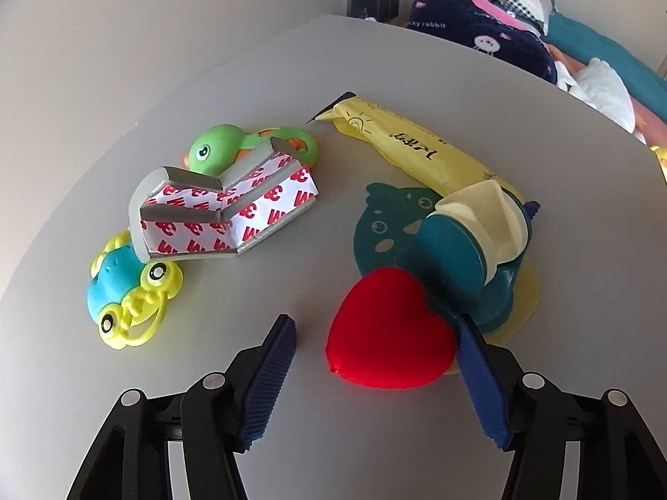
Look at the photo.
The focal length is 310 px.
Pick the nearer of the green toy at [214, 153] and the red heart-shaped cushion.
red heart-shaped cushion
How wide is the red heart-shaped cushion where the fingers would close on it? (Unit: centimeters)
4.2
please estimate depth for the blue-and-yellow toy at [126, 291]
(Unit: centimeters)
9.6
